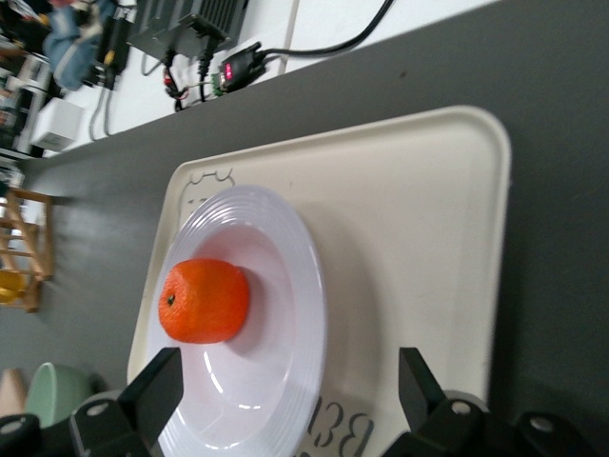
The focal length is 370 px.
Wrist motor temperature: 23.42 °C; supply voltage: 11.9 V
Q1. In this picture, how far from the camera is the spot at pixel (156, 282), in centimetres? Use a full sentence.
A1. The distance from the camera to the spot at pixel (156, 282) is 42.8 centimeters.

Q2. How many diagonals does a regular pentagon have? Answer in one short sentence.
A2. A regular pentagon has five diagonals.

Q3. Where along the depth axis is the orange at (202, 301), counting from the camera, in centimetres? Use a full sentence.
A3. The distance between the lens and the orange at (202, 301) is 27.2 centimeters.

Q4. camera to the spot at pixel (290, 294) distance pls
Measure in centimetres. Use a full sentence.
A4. The range from the camera to the spot at pixel (290, 294) is 27.1 centimeters.

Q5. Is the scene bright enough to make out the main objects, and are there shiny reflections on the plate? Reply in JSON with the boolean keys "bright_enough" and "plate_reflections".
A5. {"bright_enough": true, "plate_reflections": true}

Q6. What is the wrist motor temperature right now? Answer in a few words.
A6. It is 23.42 °C.

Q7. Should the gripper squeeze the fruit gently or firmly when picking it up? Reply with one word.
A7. Gently

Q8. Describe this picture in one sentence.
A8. A robot gripper is positioned over a white plate holding an orange fruit, set on a cream tray on a dark grey surface, with electronics and cables in the background.

